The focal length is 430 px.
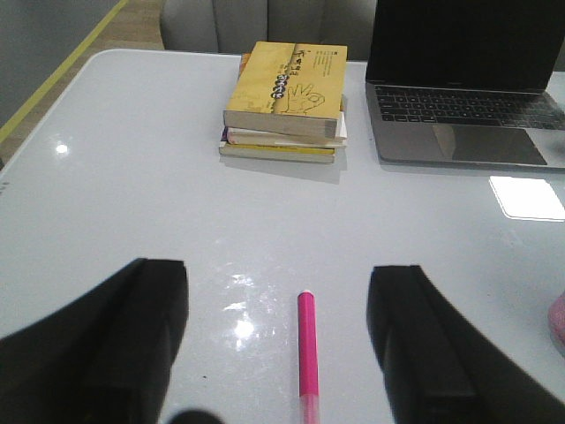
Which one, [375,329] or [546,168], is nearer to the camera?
[375,329]

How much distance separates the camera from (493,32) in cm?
67.8

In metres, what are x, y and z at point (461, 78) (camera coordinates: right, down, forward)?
(0.293, -0.188, 0.718)

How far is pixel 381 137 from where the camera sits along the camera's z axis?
0.608 meters

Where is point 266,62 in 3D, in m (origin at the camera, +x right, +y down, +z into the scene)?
(-0.025, -0.194, 0.645)

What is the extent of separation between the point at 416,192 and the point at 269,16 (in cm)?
67.9

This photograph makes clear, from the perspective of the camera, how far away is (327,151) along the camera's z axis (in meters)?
0.568

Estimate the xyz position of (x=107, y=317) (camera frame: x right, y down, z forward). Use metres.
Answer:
(-0.034, 0.024, 0.083)

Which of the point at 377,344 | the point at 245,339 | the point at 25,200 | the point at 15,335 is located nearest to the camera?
the point at 15,335

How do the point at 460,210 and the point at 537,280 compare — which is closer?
the point at 537,280

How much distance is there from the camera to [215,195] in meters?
0.521

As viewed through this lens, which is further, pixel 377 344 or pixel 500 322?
pixel 500 322

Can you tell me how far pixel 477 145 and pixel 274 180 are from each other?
0.289 meters

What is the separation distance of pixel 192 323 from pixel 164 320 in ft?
1.062

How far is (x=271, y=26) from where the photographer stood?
1.046 m

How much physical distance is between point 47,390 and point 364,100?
0.680m

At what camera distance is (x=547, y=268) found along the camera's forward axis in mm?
459

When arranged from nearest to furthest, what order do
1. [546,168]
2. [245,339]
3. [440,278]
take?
1. [245,339]
2. [440,278]
3. [546,168]

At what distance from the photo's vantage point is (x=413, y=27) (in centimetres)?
67.7

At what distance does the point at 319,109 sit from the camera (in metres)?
0.547

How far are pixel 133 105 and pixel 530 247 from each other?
22.19 inches

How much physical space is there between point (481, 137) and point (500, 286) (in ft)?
0.840

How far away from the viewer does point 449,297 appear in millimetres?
427
